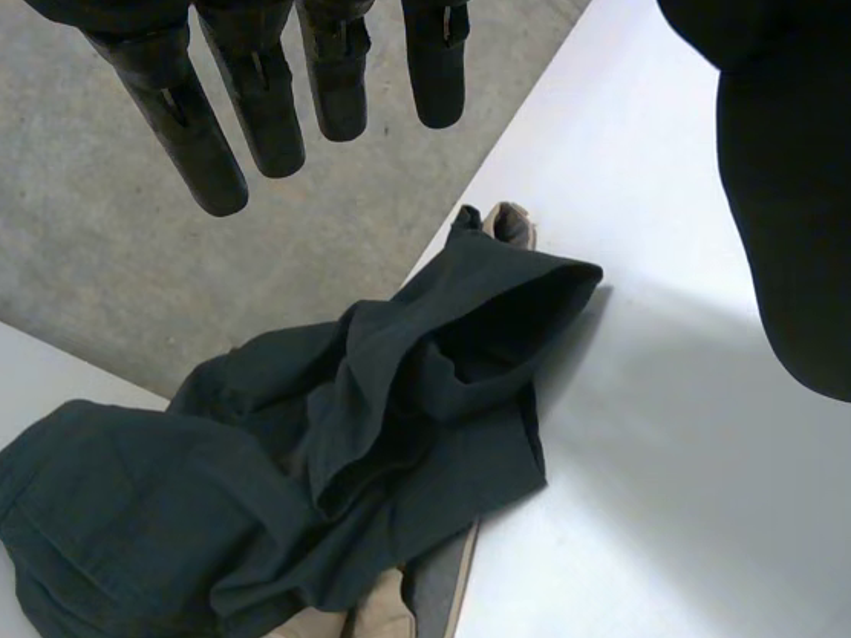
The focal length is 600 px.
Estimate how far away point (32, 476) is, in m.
0.338
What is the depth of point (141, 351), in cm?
61.8
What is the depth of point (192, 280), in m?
0.607
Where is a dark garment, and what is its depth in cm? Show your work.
Location: (322, 452)
Endpoints: (18, 598), (553, 337)
Apparent span = √((553 − 18)² + (598 − 337)²) = 595 px
Actual span ≈ 32.0 cm
Depth = focal length × actual span / apparent span = 600 × 32.0 / 595 = 32.3 cm
